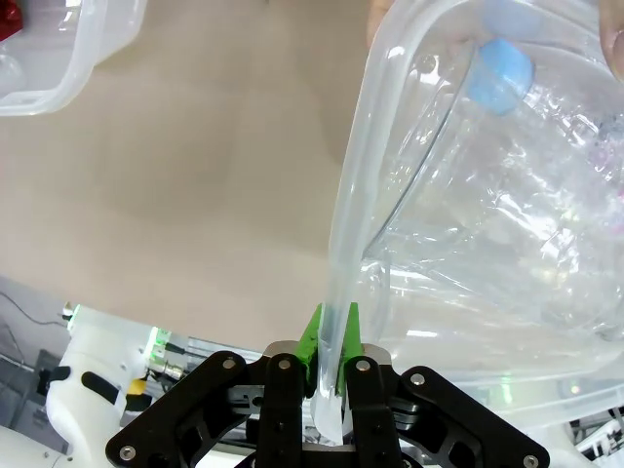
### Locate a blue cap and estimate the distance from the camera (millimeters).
(499, 77), 186 mm

